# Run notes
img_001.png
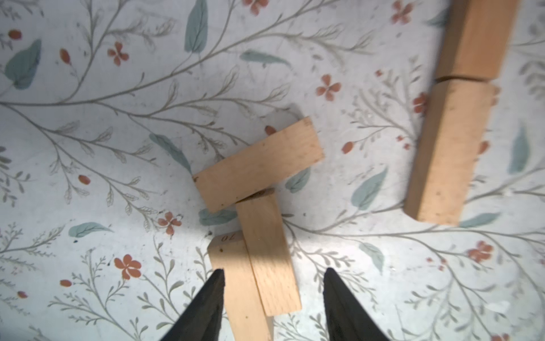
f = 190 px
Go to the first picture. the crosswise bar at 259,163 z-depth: 109 mm
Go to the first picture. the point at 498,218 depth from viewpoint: 124 mm
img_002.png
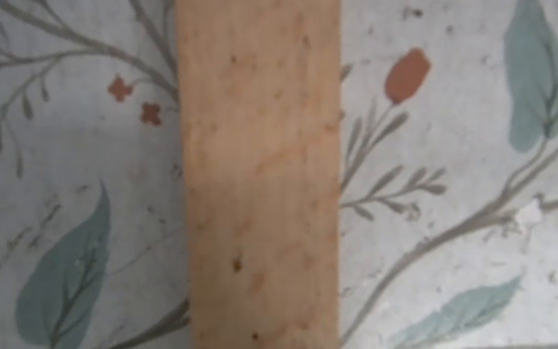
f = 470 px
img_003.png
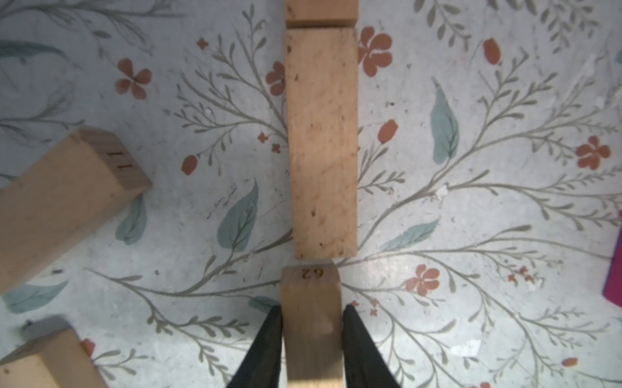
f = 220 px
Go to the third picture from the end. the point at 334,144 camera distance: 119 mm
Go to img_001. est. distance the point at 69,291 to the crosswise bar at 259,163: 171 mm
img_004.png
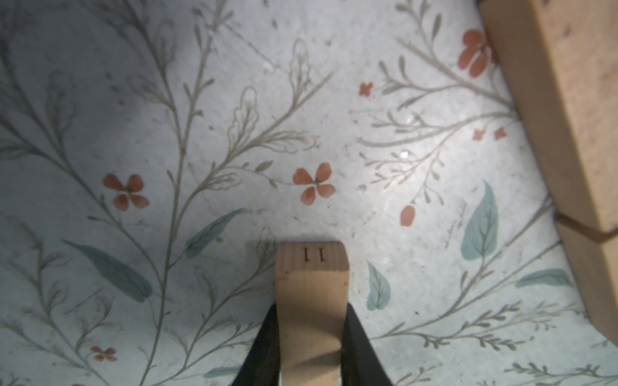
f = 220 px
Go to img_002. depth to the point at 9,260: 81 mm
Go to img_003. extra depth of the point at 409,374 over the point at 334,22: 38 mm
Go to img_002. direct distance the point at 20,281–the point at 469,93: 88 mm
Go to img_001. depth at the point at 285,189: 125 mm
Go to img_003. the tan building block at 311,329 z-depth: 83 mm
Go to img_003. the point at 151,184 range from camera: 90 mm
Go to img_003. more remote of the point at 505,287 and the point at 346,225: The point at 505,287
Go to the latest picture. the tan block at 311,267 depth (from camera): 72 mm
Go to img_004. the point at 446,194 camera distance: 74 mm
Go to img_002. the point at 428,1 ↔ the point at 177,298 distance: 67 mm
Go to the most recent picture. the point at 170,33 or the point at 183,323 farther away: The point at 183,323
